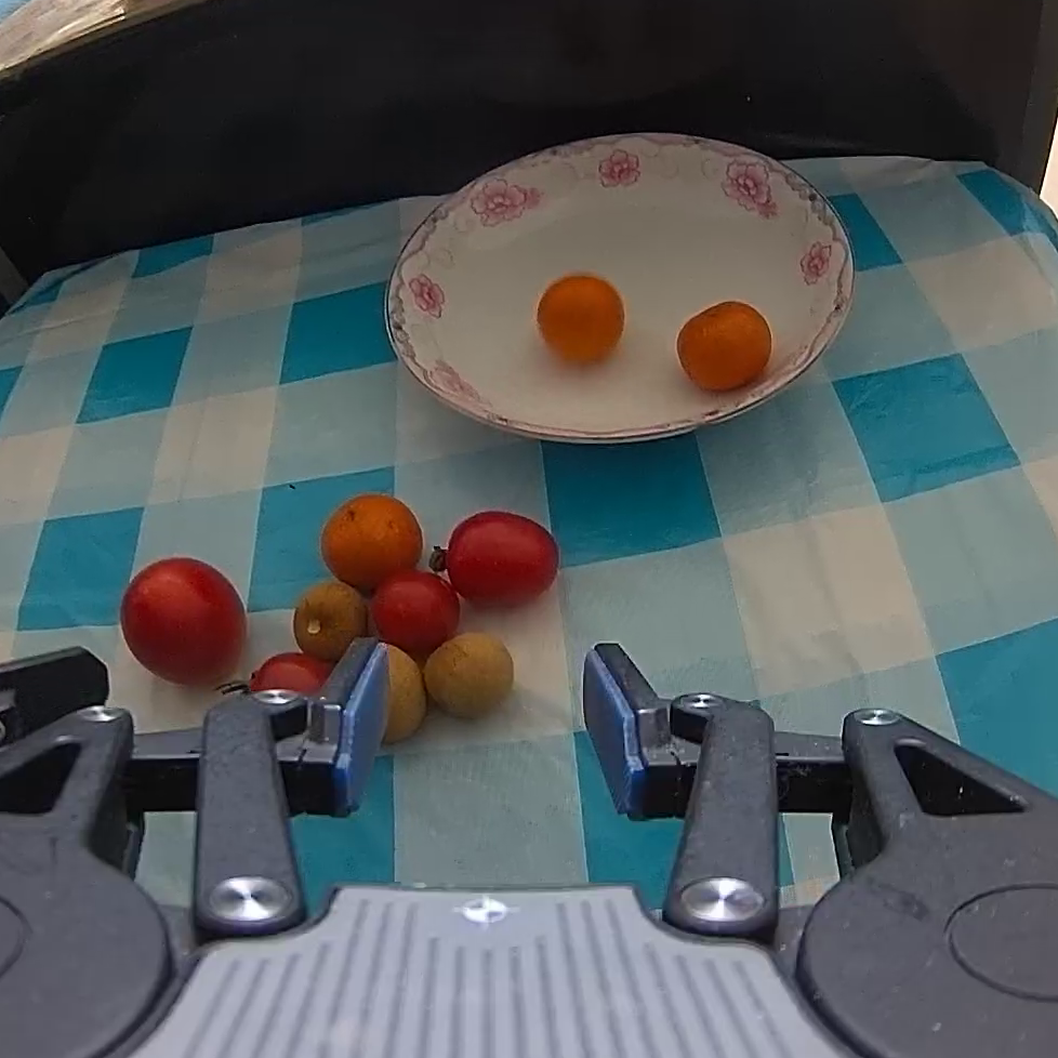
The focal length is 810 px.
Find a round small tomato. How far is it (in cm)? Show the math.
Pixel: (412, 608)
Edge pixels: (396, 646), (435, 574)
Size in pixels = √((435 - 396)² + (646 - 574)²) = 82 px
Actual size ≈ 2.5 cm
Distance from the camera = focal length × actual size / size in pixels = 810 × 2.5 / 82 = 24.7 cm
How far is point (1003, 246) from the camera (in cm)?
29.0
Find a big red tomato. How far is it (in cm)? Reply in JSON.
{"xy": [184, 622], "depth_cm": 24.4}
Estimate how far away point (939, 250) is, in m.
0.302
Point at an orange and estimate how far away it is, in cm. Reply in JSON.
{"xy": [725, 344], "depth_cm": 26.3}
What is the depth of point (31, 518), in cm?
32.9
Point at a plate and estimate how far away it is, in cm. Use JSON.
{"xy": [683, 222], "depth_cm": 33.8}
